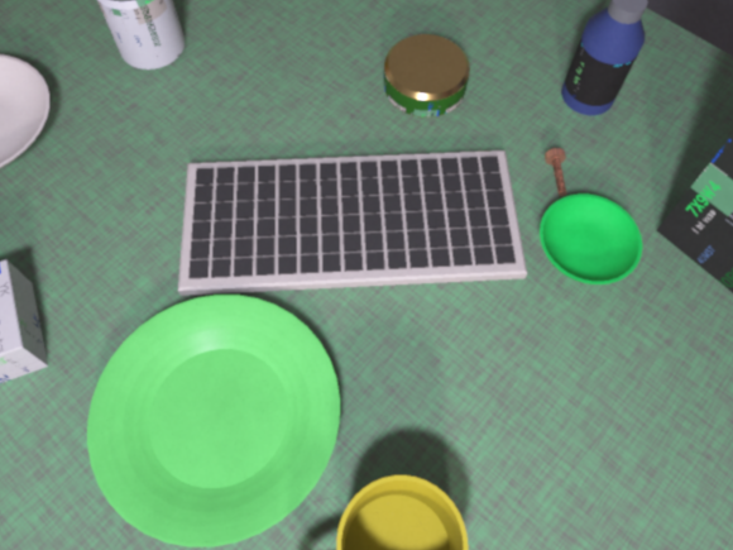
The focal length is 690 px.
<question>How far off is the can at (426, 75) from whoever took this picture?</question>
<answer>65.8 centimeters, roughly.</answer>
<question>Identify whichever of the bolt at (556, 162) and the surface at (732, 154) lies farther from the camera.</question>
<answer>The bolt at (556, 162), it's more distant.</answer>
<question>Does the mug at (396, 549) lie beyond 20 centimeters of the camera?</question>
<answer>yep</answer>
<question>How far apart, point to point, are the mug at (396, 549) and the surface at (514, 299)?</question>
<answer>Around 22.6 centimeters.</answer>
<question>Depth estimate for the surface at (458, 328), please.</question>
<answer>Roughly 58.7 centimeters from the viewpoint.</answer>
<question>In this picture, how far from the camera is the surface at (514, 299)?</question>
<answer>It's roughly 59.9 centimeters from the lens.</answer>
<question>Is the surface at (398, 183) less than 42 centimeters away from where the picture was taken?</question>
<answer>nope</answer>
<question>Which is closer to where the photo was taken from, the surface at (225, 207) or the surface at (139, 520)?</question>
<answer>The surface at (139, 520) is closer to the camera.</answer>
